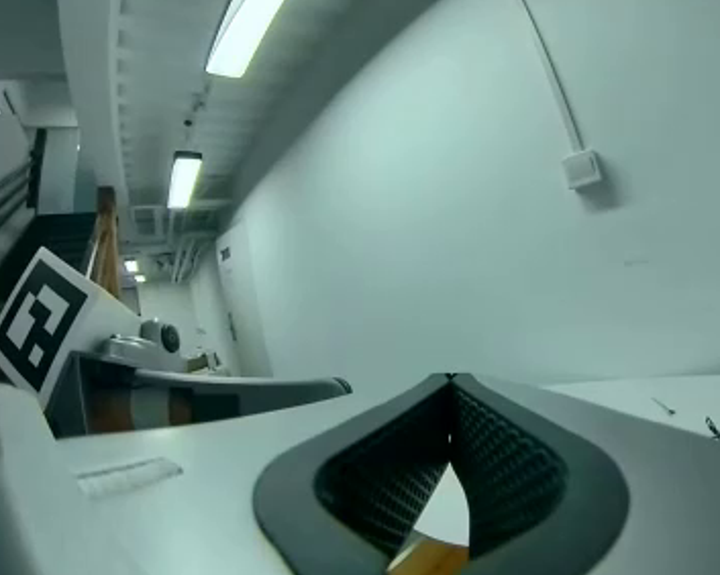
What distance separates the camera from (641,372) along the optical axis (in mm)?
578

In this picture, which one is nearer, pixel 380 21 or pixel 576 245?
pixel 576 245

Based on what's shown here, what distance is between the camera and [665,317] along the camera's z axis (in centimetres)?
50.4

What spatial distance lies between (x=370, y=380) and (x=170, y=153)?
2.480m

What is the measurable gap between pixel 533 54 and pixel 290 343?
2.374m

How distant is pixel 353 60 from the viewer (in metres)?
1.268

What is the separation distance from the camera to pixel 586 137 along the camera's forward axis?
1.841 feet

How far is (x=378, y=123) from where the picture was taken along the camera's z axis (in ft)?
3.939

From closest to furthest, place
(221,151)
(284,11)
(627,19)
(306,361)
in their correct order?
1. (627,19)
2. (284,11)
3. (306,361)
4. (221,151)

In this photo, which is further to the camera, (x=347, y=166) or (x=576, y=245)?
(x=347, y=166)

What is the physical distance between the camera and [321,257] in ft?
5.897

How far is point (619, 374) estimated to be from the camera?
629mm

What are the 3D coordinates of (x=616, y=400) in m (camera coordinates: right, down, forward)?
(0.569, 0.300, 0.554)

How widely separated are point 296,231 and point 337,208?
0.536m

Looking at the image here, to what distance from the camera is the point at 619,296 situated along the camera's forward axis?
1.947 feet

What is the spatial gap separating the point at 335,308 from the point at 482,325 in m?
0.954

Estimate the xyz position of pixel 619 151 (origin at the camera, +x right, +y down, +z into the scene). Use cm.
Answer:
(60.0, -30.9, 50.6)
